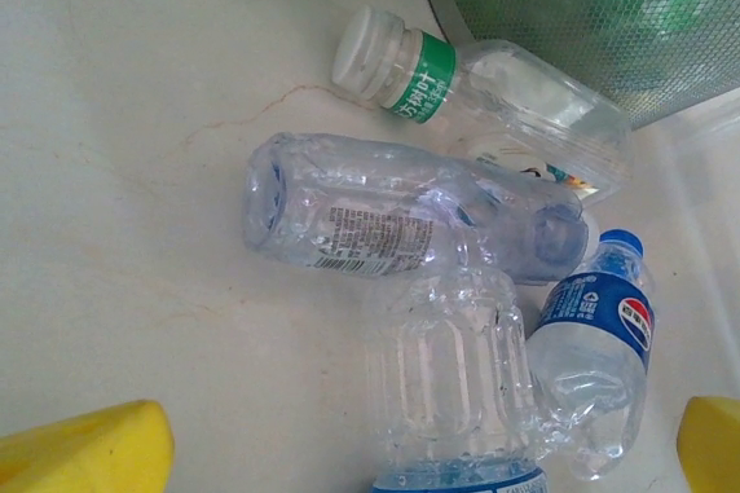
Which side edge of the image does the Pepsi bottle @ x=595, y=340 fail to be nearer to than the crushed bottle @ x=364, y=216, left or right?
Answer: left
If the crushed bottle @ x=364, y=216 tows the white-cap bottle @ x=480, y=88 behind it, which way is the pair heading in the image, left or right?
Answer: left
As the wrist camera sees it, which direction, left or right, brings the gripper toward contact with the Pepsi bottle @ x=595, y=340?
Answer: right
